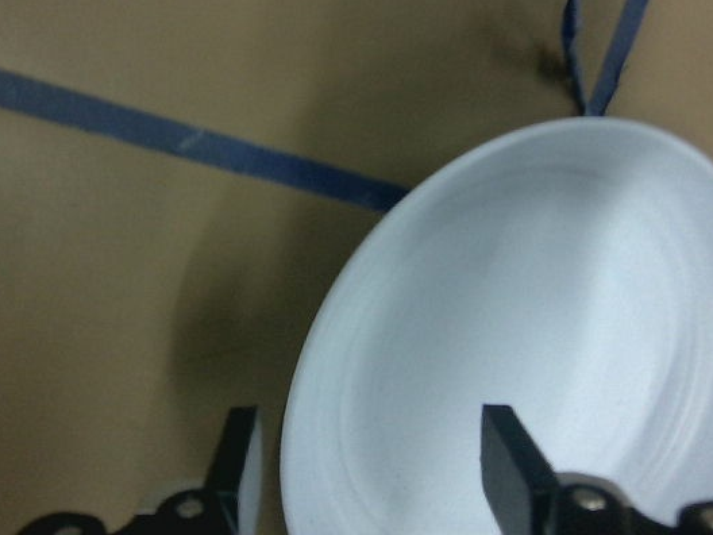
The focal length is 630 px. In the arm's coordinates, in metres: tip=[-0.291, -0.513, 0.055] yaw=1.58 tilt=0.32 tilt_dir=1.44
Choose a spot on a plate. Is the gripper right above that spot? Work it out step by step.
Plate: pixel (558, 277)
Going straight down, the gripper lands at: (318, 372)
Offset right in the image ≈ 0.097 m
Offset up in the image ≈ 0.019 m
Image right, in the arm's axes = (cos(yaw), sin(yaw)) = (cos(1.58), sin(1.58)) = (-0.009, 1.000)
Image up, in the arm's axes = (-sin(yaw), cos(yaw)) = (-1.000, -0.009)
Move = offset right × image right + offset up × image up = 0.097 × (-0.009, 1.000) + 0.019 × (-1.000, -0.009) = (-0.020, 0.097) m
Target = tip + move = (-0.291, -0.513) + (-0.020, 0.097) = (-0.311, -0.416) m
Length of the move = √((-0.020)² + 0.097²) = 0.099 m
Lined up (within 0.02 m)? 0.099 ≥ 0.02, so no
